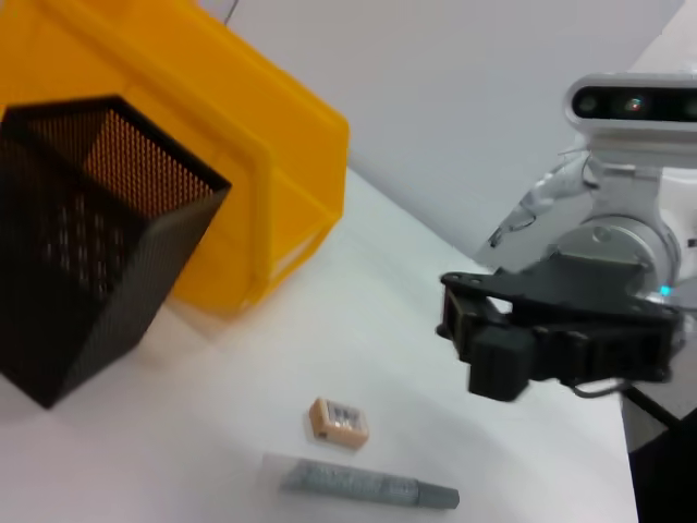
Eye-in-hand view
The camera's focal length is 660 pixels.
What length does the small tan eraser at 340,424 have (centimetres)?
3.6 cm end to end.

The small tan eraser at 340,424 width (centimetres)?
Somewhere near 2.2 cm.

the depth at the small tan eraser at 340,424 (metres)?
Estimated at 0.381 m.

